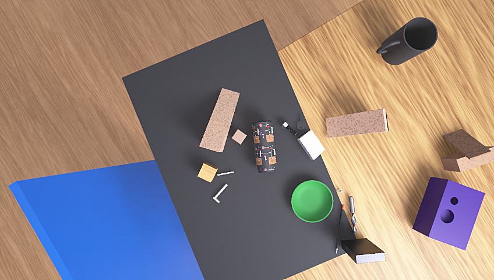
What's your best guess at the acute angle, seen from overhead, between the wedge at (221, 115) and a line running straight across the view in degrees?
74

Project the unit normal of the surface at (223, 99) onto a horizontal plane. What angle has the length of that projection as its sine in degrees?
28

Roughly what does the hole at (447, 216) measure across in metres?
0.03

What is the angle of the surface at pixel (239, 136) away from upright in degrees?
90

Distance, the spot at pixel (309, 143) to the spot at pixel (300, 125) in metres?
0.06

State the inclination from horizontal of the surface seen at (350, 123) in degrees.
45

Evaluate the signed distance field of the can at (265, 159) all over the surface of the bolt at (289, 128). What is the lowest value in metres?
0.03

